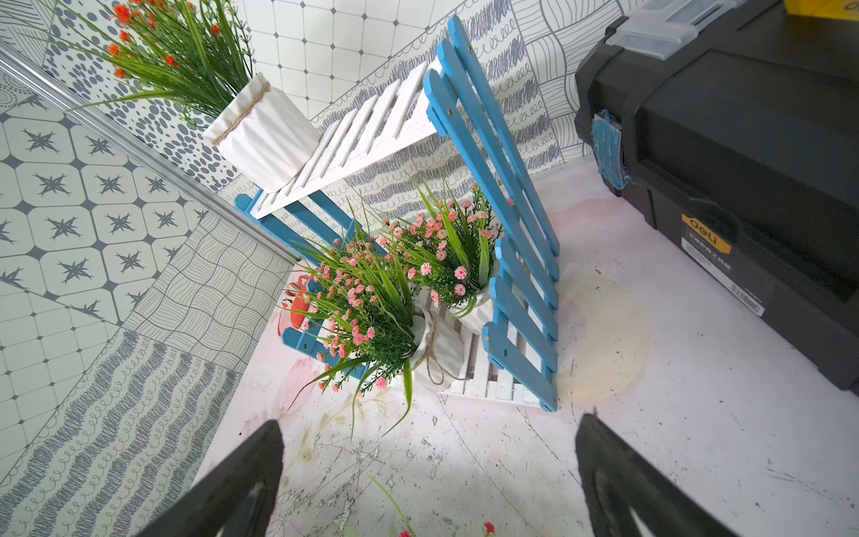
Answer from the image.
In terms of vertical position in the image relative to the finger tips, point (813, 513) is further down.
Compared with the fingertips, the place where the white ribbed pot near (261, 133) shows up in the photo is higher.
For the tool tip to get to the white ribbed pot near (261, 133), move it 16.1 centimeters left, 6.3 centimeters up and 24.7 centimeters forward.
